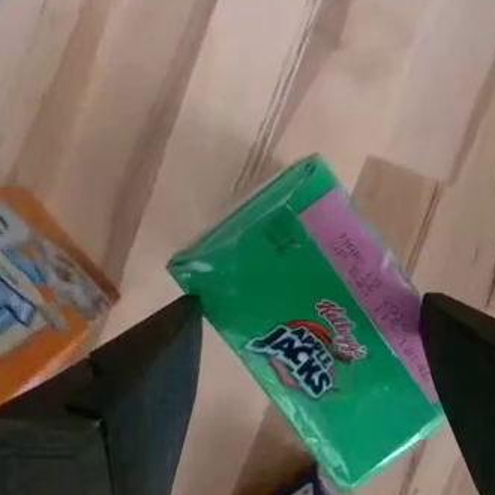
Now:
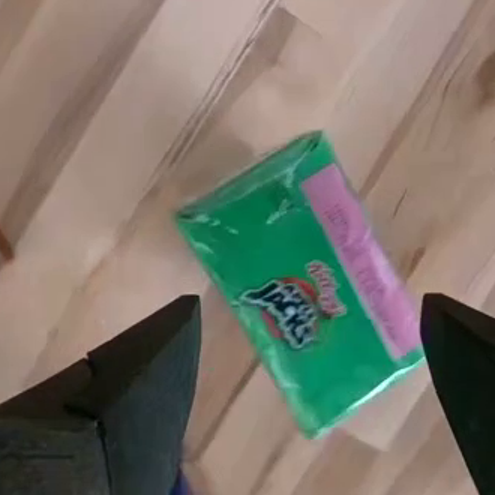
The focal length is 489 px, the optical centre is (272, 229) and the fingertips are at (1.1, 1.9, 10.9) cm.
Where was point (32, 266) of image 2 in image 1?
[137, 302]
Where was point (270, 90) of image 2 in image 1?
[337, 77]
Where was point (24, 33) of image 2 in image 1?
[88, 80]
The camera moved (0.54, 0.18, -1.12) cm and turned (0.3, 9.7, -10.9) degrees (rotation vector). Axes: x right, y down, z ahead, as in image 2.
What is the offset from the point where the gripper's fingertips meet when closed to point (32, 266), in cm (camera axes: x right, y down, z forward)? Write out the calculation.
In image 1: (137, 302)
Lens distortion: small
Corrected for the turn = (137, 302) rotated by (-0.3, -9.7, 10.9) degrees = (30, 273)
Disparity in y = 273 − 266 = 7 px, too small to triangulate
Depth by eye ≈ 23.2 cm
Right of the camera = (x − centre x) × depth ÷ focal length = (32 − 272) × 23.2 ÷ 489 = -11.4 cm
Down from the camera = (y − centre y) × depth ÷ focal length = (266 − 229) × 23.2 ÷ 489 = 1.8 cm
From the fingertips = (right, down, depth) − fingertips = (-11.4, 1.8, 23.2) − (1.1, 1.9, 10.9) = (-12.5, -0.1, 12.3) cm
Between the fingers? no
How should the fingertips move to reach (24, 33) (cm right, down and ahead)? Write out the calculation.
In image 1: (88, 80)
Lens distortion: small
Corrected for the turn = (88, 80) rotated by (-0.3, -9.7, 10.9) degrees = (22, 29)
Disparity in y = 29 − 33 = -4 px, too small to triangulate
Depth by eye ≈ 21.8 cm
Right of the camera ≈ -11.2 cm
Down from the camera ≈ -8.8 cm
From the fingertips = (right, down, depth) − fingertips = (-11.2, -8.8, 21.8) − (1.1, 1.9, 10.9) = (-12.3, -10.7, 10.9) cm
Between the fingers? no
